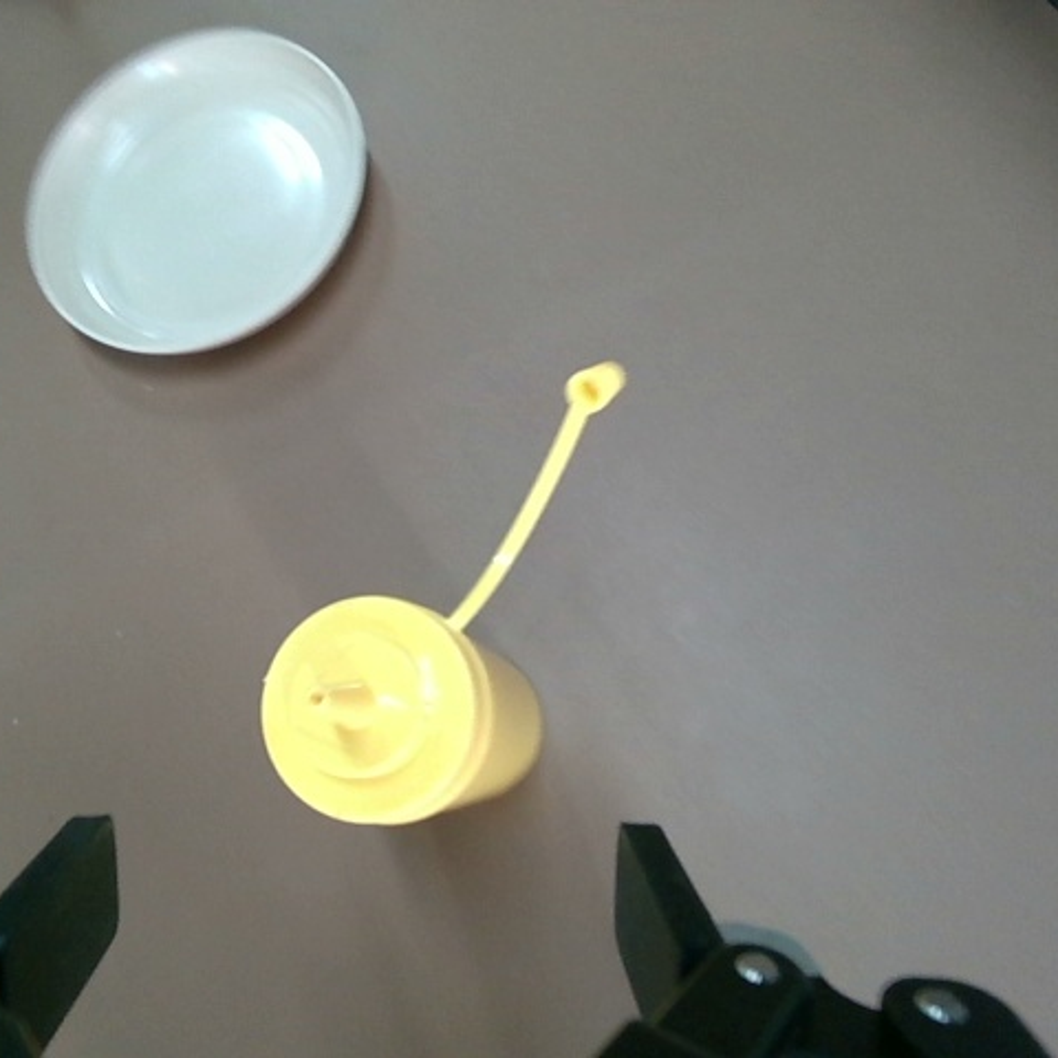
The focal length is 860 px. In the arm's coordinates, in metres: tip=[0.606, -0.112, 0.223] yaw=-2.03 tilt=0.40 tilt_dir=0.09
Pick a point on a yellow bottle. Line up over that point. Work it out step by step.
Yellow bottle: pixel (397, 721)
Going straight down, the gripper lands at: (442, 810)
Offset right in the image: about -0.009 m
Offset up in the image: about 0.023 m
Image right, in the arm's axes = (cos(yaw), sin(yaw)) = (cos(-2.03), sin(-2.03)) = (-0.443, -0.896)
Image up, in the arm's axes = (-sin(yaw), cos(yaw)) = (0.896, -0.443)
Move = offset right * image right + offset up * image up = -0.009 * (-0.443, -0.896) + 0.023 * (0.896, -0.443) = (0.025, -0.002) m
New position = tip + move = (0.606, -0.112) + (0.025, -0.002) = (0.631, -0.114) m
Length of the move = sqrt(0.025^2 + (-0.002)^2) = 0.025 m
Lined up before moving (within 0.02 m)? 0.025 >= 0.02, so no
